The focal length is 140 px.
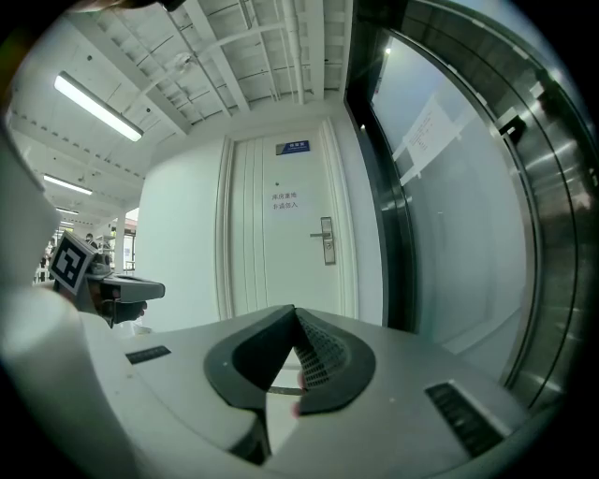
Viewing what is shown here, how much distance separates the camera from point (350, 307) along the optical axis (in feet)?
2.80

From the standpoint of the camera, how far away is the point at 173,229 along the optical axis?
1.10 m

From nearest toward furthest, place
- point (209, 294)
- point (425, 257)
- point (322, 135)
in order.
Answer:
1. point (425, 257)
2. point (209, 294)
3. point (322, 135)

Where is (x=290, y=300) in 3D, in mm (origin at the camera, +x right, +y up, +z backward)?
(-55, -451, -951)

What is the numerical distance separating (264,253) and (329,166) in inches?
33.03

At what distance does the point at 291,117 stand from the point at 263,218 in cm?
104.6

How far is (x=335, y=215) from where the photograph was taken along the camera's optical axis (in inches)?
38.28

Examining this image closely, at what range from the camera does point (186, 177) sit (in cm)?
116.2

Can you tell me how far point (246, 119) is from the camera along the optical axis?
118.8 cm

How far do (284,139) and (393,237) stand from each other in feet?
3.93

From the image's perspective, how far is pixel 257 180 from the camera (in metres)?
1.11

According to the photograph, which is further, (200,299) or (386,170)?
(200,299)

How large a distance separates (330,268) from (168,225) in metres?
1.55

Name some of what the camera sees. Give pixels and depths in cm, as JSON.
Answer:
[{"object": "lock plate", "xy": [327, 240], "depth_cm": 97.7}]

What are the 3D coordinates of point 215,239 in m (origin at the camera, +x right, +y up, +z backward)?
(-0.652, -0.013, -1.023)

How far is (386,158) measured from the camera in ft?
2.83

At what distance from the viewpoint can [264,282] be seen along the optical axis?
0.99 m

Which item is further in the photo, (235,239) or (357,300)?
(235,239)
